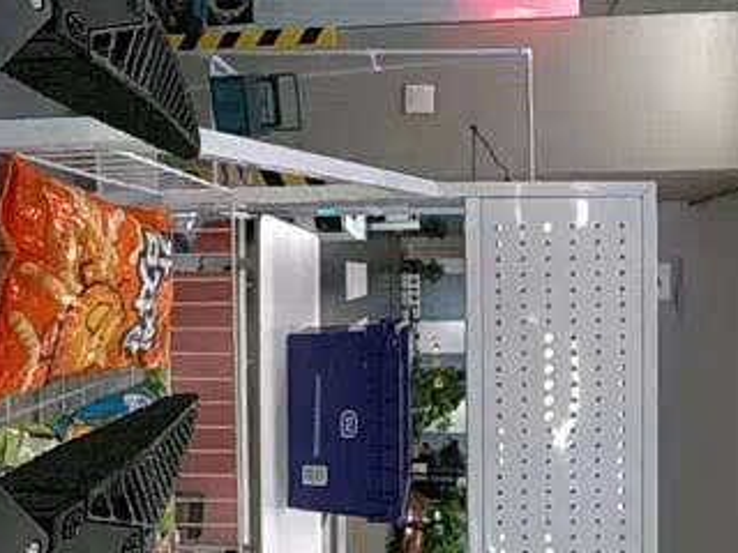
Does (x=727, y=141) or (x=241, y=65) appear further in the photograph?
(x=241, y=65)

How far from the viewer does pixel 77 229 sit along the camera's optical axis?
12.99 inches

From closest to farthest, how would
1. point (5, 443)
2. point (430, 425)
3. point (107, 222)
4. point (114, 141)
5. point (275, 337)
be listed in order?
point (114, 141), point (5, 443), point (107, 222), point (275, 337), point (430, 425)

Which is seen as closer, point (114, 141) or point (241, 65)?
point (114, 141)

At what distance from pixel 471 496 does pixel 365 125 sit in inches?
76.04

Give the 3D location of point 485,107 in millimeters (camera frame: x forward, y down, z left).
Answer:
(2149, -740, -510)

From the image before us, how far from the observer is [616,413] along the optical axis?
51.6cm

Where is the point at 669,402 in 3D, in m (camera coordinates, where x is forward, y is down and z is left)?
(2.992, 0.782, -1.870)

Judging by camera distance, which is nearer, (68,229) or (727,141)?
(68,229)

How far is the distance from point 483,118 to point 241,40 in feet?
3.792

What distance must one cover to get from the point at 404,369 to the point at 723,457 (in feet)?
6.750

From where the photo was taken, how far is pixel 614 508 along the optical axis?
516 mm

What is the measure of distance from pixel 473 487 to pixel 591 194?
1.102ft

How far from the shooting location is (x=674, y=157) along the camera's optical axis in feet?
6.613

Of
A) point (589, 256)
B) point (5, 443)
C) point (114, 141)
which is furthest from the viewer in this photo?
point (589, 256)

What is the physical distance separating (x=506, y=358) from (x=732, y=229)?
98.10 inches

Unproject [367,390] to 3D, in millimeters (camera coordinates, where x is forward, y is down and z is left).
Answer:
(1390, 317, 1)

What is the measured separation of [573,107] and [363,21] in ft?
3.309

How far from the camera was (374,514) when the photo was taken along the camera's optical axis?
1.371 meters

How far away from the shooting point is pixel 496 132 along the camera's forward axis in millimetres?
2137

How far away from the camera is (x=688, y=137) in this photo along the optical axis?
6.589ft

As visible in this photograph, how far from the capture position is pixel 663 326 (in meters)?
3.080

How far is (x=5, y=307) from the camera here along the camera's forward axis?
0.293 m
